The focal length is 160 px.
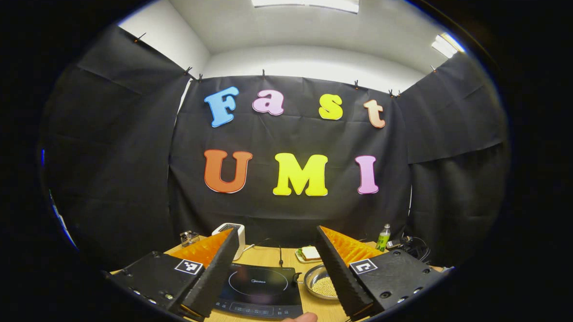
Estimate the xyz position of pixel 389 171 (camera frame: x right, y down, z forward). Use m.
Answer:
(0.768, 0.088, 0.974)

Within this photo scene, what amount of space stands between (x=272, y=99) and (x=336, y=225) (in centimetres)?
110.7

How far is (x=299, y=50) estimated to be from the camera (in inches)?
64.26

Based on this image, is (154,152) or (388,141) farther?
(388,141)

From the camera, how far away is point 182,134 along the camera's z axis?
3.091 ft

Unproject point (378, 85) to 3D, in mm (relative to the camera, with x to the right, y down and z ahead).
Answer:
(1035, -956, 1310)

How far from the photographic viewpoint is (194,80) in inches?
41.40

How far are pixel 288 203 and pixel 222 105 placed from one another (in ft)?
3.05

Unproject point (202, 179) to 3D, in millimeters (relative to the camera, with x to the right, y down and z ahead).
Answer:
(-551, 137, 904)

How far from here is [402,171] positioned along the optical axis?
953 millimetres

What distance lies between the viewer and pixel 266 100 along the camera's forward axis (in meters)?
1.07

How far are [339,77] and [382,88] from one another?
0.51 meters

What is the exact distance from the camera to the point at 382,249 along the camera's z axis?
1.877 feet

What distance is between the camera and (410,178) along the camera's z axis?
91.7 centimetres

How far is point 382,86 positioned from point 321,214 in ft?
5.41

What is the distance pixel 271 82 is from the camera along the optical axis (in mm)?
1125

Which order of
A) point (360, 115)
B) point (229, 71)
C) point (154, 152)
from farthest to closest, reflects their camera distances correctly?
point (229, 71), point (360, 115), point (154, 152)

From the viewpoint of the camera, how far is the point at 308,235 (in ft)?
2.87

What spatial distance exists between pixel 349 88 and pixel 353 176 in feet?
2.90

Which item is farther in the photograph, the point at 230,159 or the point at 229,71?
the point at 229,71

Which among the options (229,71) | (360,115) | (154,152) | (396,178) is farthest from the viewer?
(229,71)

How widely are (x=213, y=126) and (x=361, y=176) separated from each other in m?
1.11

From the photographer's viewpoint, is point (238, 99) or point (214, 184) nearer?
point (214, 184)
